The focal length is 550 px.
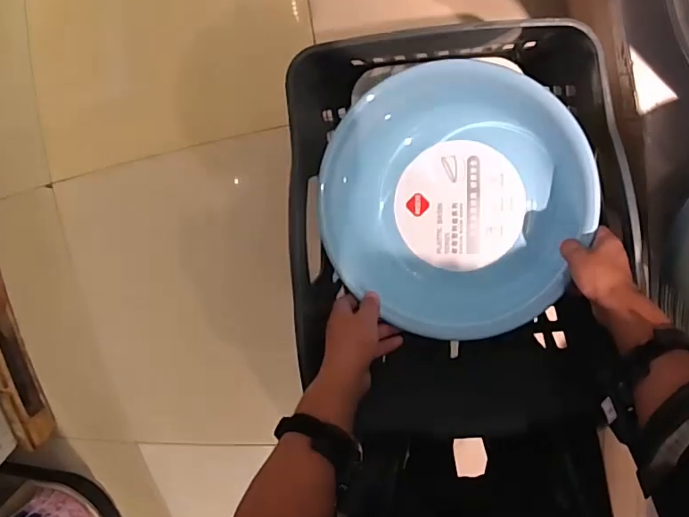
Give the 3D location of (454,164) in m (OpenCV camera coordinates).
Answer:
(0.144, -0.124, 0.705)

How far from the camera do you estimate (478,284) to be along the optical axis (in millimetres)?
673

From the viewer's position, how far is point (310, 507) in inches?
16.37

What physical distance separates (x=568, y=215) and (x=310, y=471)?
45.1cm

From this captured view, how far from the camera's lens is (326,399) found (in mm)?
507

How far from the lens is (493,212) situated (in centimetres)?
68.6

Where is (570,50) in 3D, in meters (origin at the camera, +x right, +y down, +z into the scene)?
(0.287, -0.269, 0.624)

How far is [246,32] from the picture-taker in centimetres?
108.9

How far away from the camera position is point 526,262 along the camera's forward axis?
0.681 metres

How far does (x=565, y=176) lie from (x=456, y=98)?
174 millimetres

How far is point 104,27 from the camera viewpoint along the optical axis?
1.142 meters

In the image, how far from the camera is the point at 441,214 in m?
0.706

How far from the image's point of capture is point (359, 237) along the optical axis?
2.193 feet

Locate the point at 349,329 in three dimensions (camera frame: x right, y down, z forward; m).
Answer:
(0.004, 0.073, 0.559)
